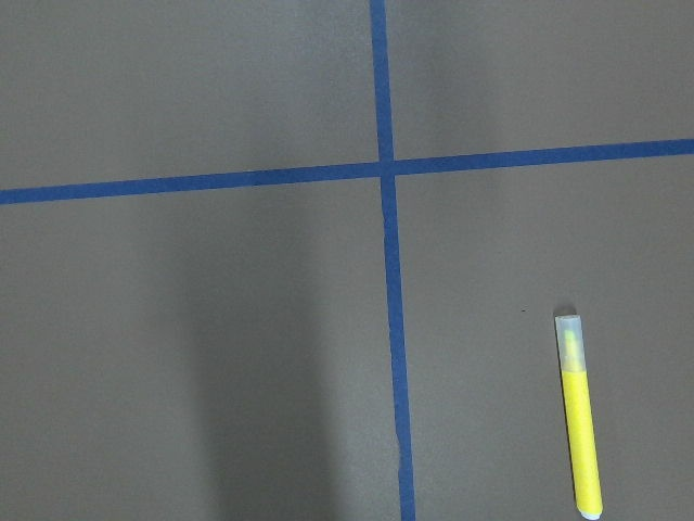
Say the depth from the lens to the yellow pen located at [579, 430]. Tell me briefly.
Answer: I'd estimate 32.9 centimeters.
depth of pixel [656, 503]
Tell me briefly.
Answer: 33.6 centimeters, roughly.
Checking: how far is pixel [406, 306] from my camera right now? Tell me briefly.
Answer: The camera is 34.1 centimeters from pixel [406, 306].
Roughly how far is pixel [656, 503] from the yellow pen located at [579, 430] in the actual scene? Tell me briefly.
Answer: Best guess: 7.7 centimeters.
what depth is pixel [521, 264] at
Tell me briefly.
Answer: 33.6 centimeters, roughly.
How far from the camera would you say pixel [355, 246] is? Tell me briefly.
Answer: Depth: 34.1 centimeters.
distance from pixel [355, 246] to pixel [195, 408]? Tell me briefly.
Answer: I get 15.9 centimeters.
